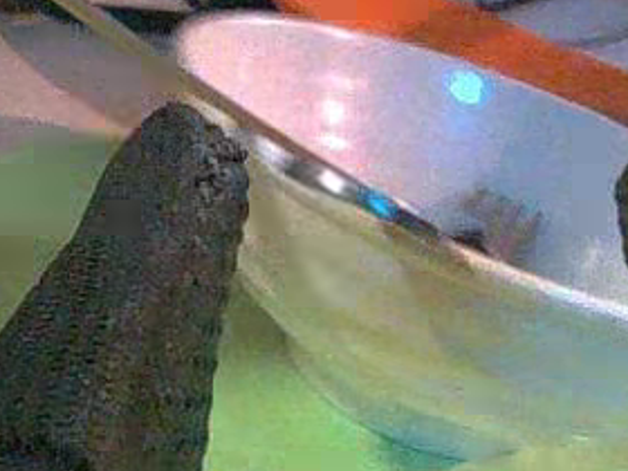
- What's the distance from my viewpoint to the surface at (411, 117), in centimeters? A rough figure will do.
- 28 cm.
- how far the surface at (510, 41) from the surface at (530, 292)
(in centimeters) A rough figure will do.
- 34 cm.
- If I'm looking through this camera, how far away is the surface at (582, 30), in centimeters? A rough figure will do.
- 55 cm.
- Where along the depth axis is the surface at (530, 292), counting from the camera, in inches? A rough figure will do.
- 6 in.
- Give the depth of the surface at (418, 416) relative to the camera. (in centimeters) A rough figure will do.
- 18 cm.
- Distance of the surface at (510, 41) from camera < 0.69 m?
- Yes.
